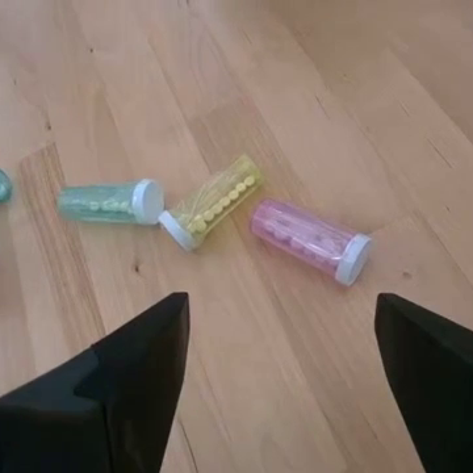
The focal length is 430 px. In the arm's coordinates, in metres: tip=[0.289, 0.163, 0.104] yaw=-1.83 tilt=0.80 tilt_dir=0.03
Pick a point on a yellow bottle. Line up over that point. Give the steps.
Yellow bottle: pixel (200, 212)
Going straight down, the gripper lands at: (337, 362)
Error right in the image ~ -0.071 m
Error up in the image ~ 0.084 m
Image right, in the arm's axes = (cos(yaw), sin(yaw)) = (cos(-1.83), sin(-1.83)) = (-0.256, -0.967)
Image up, in the arm's axes = (-sin(yaw), cos(yaw)) = (0.967, -0.256)
Move = error right * image right + error up * image up = -0.071 * (-0.256, -0.967) + 0.084 * (0.967, -0.256) = (0.099, 0.047) m
Target = tip + move = (0.289, 0.163) + (0.099, 0.047) = (0.388, 0.210) m
Distance to move = sqrt(0.099**2 + 0.047**2) = 0.110 m
Lined up already (within 0.02 m)? 0.110 >= 0.02, so no
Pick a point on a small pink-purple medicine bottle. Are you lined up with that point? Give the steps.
Small pink-purple medicine bottle: pixel (327, 245)
Going straight down, the gripper lands at: (337, 362)
Error right in the image ~ 0.001 m
Error up in the image ~ 0.056 m
Image right, in the arm's axes = (cos(yaw), sin(yaw)) = (cos(-1.83), sin(-1.83)) = (-0.256, -0.967)
Image up, in the arm's axes = (-sin(yaw), cos(yaw)) = (0.967, -0.256)
Move = error right * image right + error up * image up = 0.001 * (-0.256, -0.967) + 0.056 * (0.967, -0.256) = (0.054, -0.015) m
Target = tip + move = (0.289, 0.163) + (0.054, -0.015) = (0.343, 0.148) m
Distance to move = sqrt(0.054**2 + (-0.015)**2) = 0.056 m
Lined up (within 0.02 m)? 0.056 >= 0.02, so no
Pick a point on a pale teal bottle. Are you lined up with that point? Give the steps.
Pale teal bottle: pixel (126, 202)
Going straight down, the gripper lands at: (337, 362)
Error right in the image ~ -0.113 m
Error up in the image ~ 0.090 m
Image right, in the arm's axes = (cos(yaw), sin(yaw)) = (cos(-1.83), sin(-1.83)) = (-0.256, -0.967)
Image up, in the arm's axes = (-sin(yaw), cos(yaw)) = (0.967, -0.256)
Move = error right * image right + error up * image up = -0.113 * (-0.256, -0.967) + 0.090 * (0.967, -0.256) = (0.116, 0.086) m
Target = tip + move = (0.289, 0.163) + (0.116, 0.086) = (0.405, 0.249) m
Distance to move = sqrt(0.116**2 + 0.086**2) = 0.144 m
Lined up (within 0.02 m)? 0.144 >= 0.02, so no
